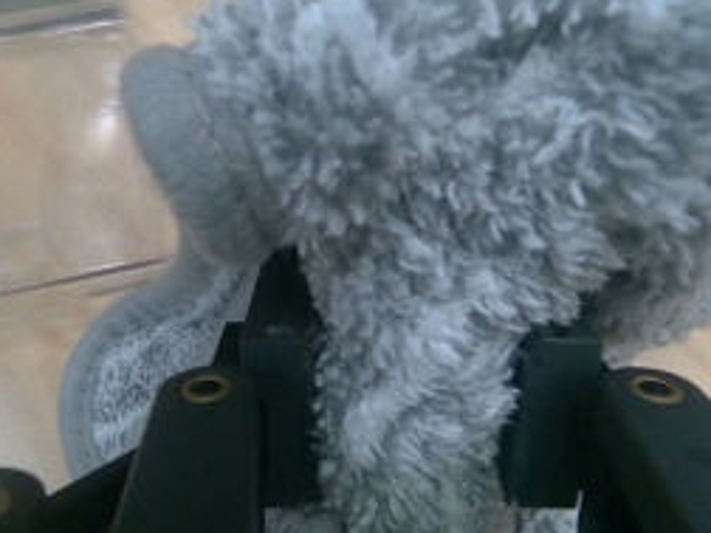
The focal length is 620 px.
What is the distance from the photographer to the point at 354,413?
3.00 inches

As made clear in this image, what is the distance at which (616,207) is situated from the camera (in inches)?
2.77

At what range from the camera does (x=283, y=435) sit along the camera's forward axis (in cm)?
7.7

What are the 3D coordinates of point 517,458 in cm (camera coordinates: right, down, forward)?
(2.0, 2.4, 7.8)

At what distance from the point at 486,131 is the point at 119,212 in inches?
4.09

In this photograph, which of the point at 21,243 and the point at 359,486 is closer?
the point at 359,486

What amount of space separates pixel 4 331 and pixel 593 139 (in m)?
0.127

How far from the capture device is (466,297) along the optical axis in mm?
74

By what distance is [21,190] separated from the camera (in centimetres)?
14.5

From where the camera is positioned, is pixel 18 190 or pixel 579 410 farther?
pixel 18 190

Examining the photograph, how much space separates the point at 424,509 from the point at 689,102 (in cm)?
5.6

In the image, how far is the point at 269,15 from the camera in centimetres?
7.0

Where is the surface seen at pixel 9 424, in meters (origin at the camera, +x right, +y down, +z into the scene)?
(-0.074, 0.034, 0.129)

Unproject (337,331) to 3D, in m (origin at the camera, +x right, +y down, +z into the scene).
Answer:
(-0.002, 0.008, 0.077)

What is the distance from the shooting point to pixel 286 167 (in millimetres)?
71

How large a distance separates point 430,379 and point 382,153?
28 mm

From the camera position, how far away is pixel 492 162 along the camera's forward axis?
0.069 m

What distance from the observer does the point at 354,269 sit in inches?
2.95

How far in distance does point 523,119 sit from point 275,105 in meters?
0.028

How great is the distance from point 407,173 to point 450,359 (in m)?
0.023

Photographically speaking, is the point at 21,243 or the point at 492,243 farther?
the point at 21,243
